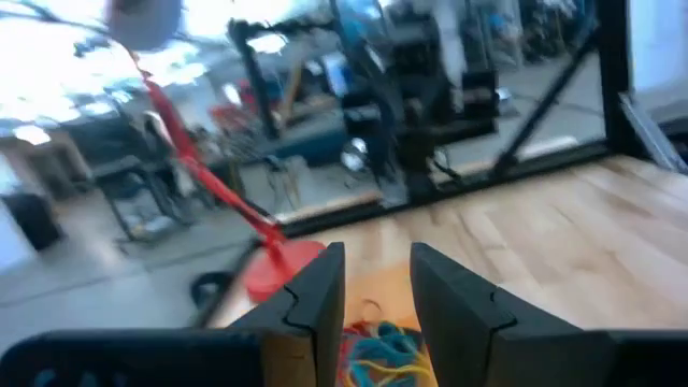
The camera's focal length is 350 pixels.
depth difference (the spot at pixel <69, 288> farther than the spot at pixel <369, 246>)	274.2 cm
sensor-to-spot at pixel <419, 30> distance	45.1 cm
the spot at pixel <631, 186> distance from lens	51.5 cm
estimated depth of the spot at pixel <582, 178>	58.5 cm
measured depth of the spot at pixel <638, 210>	45.8 cm
estimated depth of the spot at pixel <568, 306>	34.6 cm
